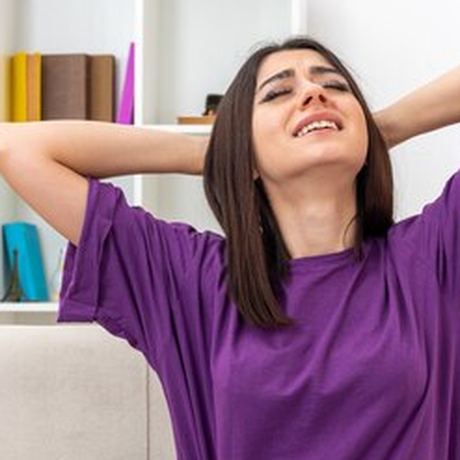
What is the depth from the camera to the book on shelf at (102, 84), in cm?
321.9
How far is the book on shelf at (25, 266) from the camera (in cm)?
323.4
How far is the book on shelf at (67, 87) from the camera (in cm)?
320.1
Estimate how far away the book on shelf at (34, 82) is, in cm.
319.5
